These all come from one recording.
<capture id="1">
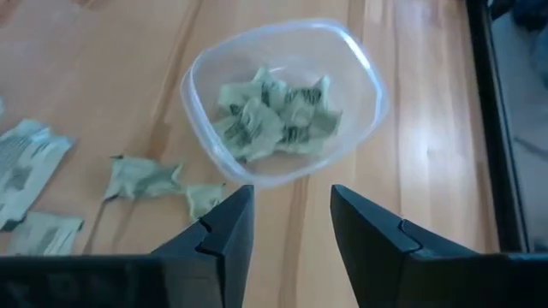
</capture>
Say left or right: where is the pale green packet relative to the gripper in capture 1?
left
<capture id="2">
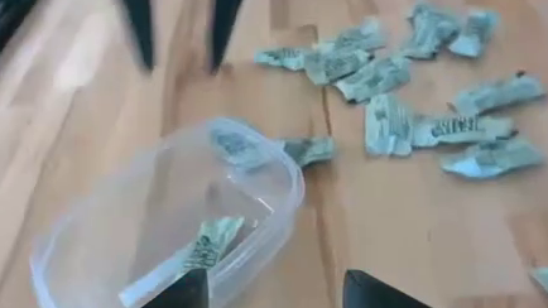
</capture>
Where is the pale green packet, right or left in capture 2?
right
